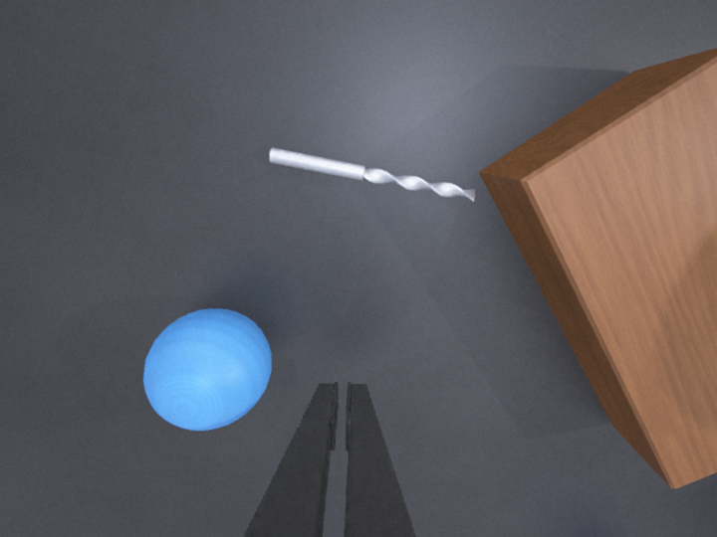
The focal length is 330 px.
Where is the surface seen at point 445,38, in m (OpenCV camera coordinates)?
(0.026, -0.069, 0.098)

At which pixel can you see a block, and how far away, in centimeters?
(631, 252), 8.9 centimeters

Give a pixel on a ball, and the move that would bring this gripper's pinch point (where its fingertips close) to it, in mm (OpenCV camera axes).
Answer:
(207, 369), offset (-38, -17, -25)

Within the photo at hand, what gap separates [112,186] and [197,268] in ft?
0.125

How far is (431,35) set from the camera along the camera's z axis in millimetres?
98

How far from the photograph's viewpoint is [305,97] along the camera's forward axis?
0.338ft

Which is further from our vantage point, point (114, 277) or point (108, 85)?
point (114, 277)

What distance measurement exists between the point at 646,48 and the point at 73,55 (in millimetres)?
173

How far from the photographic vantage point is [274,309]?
129 millimetres

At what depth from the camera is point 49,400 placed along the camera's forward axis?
0.468 ft

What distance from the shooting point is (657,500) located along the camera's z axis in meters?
0.169

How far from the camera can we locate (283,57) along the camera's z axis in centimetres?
9.9

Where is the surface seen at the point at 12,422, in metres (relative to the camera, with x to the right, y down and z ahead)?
(-0.154, 0.069, 0.146)

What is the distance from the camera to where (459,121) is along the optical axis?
106 millimetres

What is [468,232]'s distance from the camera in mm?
119

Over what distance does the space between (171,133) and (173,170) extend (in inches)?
0.46

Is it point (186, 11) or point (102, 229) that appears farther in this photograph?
point (102, 229)

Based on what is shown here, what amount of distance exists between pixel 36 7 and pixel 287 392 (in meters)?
0.151
